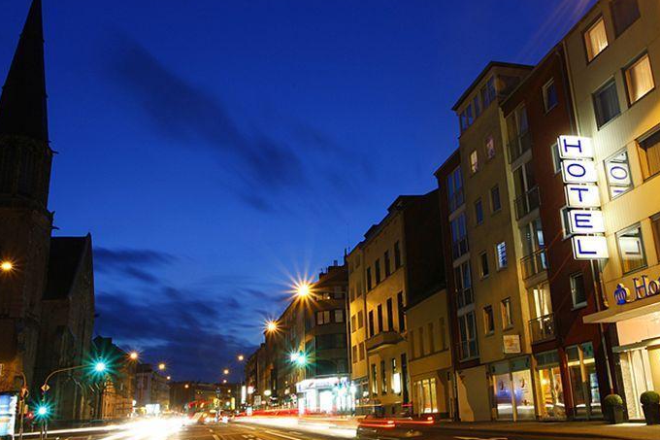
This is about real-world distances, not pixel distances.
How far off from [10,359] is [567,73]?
60.7 metres

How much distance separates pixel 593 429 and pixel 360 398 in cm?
4097

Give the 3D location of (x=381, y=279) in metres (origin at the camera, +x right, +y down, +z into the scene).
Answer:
(4.93, 5.51, 55.73)

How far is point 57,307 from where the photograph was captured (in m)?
81.7

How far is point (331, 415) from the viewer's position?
120ft

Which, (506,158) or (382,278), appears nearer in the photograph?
(506,158)

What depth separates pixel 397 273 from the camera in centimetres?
5143

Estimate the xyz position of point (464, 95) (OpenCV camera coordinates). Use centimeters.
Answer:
(880, -809, 3856)

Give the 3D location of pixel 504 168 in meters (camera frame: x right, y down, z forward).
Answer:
(9.97, -2.93, 33.52)

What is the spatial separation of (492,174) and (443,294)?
1081 cm

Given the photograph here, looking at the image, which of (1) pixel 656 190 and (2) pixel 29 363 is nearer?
(1) pixel 656 190

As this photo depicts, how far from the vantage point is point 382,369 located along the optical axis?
54061mm

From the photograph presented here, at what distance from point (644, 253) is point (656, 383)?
4970 mm

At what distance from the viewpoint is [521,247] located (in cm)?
3167

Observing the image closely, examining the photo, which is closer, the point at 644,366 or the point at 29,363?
the point at 644,366

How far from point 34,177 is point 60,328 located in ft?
66.0

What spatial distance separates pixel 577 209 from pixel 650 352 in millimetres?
6410

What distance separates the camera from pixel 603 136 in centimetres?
2537

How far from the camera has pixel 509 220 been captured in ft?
107

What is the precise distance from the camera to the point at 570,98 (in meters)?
27.7

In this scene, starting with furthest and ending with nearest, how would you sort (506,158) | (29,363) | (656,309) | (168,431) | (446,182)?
(29,363), (168,431), (446,182), (506,158), (656,309)

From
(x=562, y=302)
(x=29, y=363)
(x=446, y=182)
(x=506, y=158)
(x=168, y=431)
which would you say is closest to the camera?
(x=562, y=302)

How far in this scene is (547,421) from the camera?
92.0 feet
